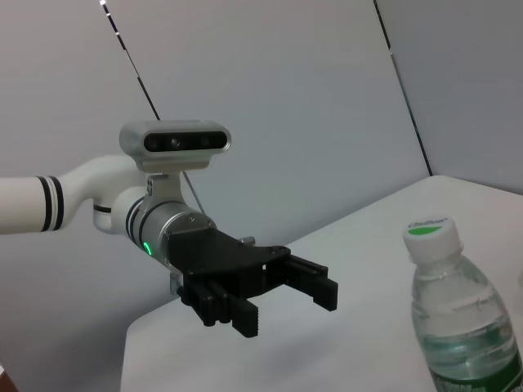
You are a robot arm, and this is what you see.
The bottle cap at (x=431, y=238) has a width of 1.2 inches.
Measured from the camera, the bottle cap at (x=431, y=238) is 11.8 inches away.
